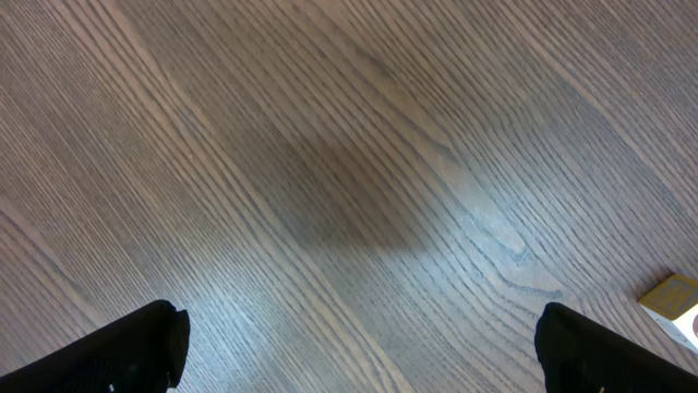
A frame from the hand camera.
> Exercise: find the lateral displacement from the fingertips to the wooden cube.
19.1 centimeters right
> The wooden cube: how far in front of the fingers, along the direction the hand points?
9.0 centimeters
